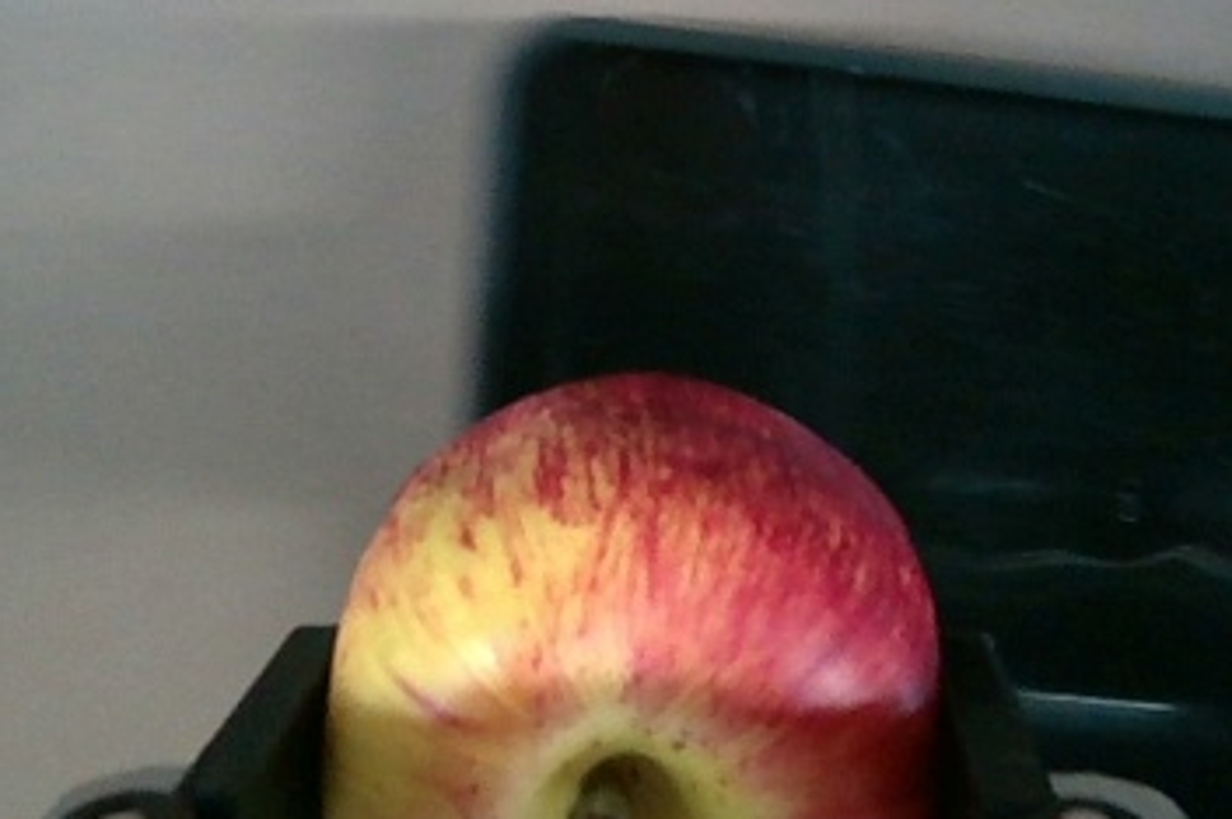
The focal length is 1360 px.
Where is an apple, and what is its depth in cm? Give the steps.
Pixel: (635, 712)
Edge pixels: (330, 713), (936, 713)
Apparent size = 936 - 330 = 606 px
True size ~ 6.2 cm
Distance from the camera = focal length * true size / apparent size = 1360 * 6.2 / 606 = 13.9 cm
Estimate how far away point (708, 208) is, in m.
0.330
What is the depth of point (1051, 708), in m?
0.368
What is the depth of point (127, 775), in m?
0.368
